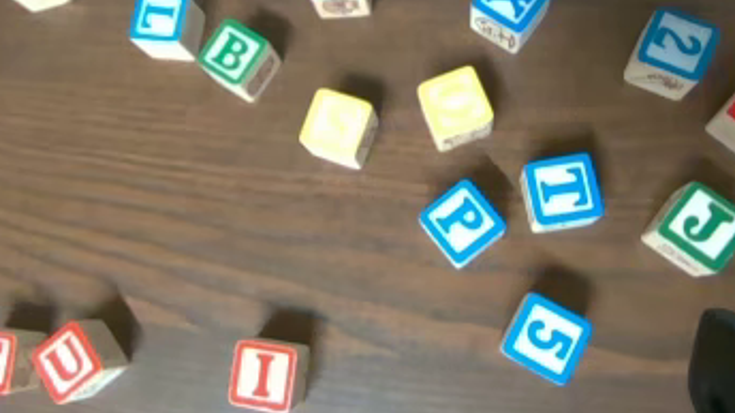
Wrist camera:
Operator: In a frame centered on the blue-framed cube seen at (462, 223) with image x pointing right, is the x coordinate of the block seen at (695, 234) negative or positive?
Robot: positive
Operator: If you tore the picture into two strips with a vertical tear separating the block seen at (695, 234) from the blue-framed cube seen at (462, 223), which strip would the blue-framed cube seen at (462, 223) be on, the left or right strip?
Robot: left
